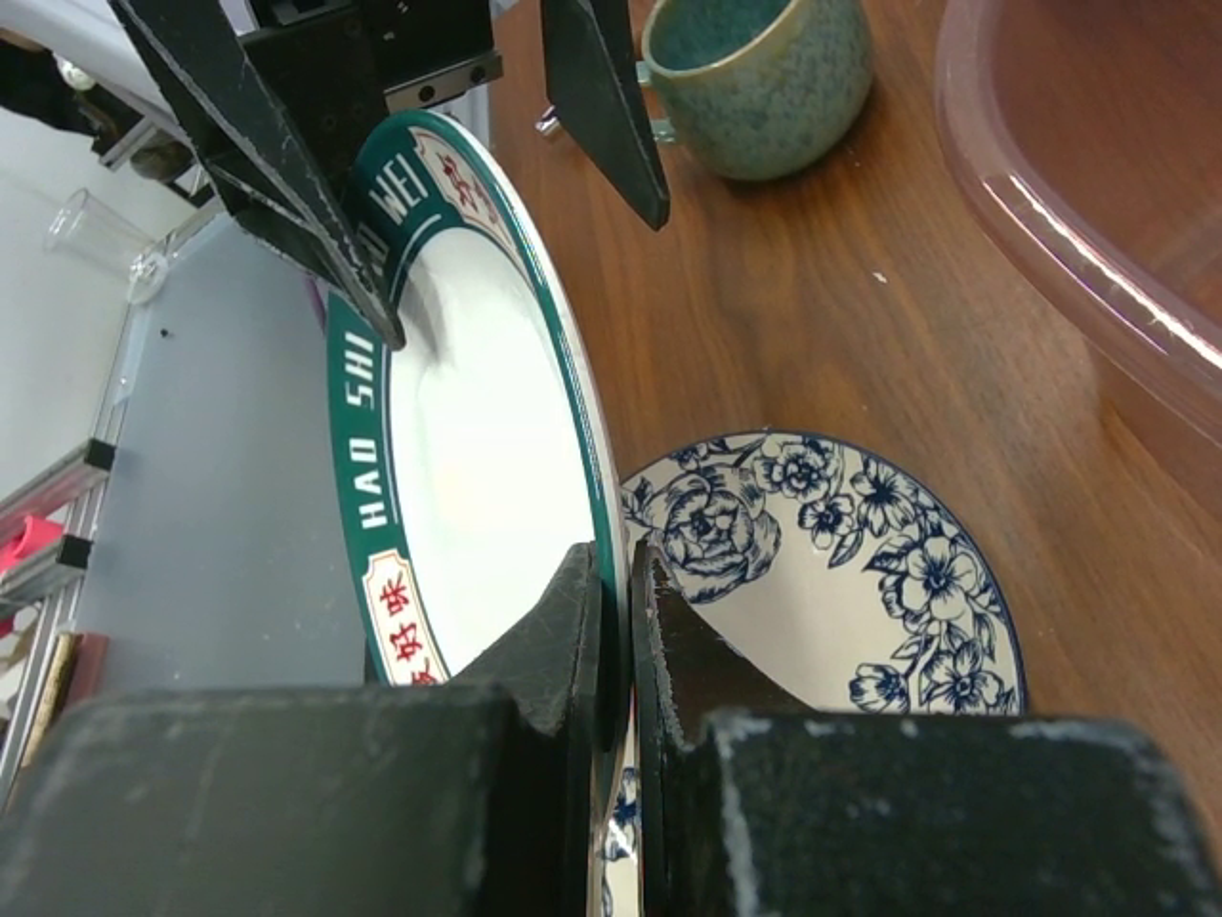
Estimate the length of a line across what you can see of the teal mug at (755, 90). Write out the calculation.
True size ≈ 10.4 cm
Endpoints: (653, 90), (867, 90)
Apparent size = 867 - 653 = 214 px
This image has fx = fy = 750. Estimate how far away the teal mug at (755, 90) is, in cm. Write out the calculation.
Depth = focal length × true size / apparent size = 750 × 10.4 / 214 = 36.4 cm
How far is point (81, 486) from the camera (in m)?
0.76
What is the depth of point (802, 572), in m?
0.31
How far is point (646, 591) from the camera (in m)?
0.11
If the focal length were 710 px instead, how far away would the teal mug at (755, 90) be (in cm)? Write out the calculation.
Depth = focal length × true size / apparent size = 710 × 10.4 / 214 = 34.5 cm
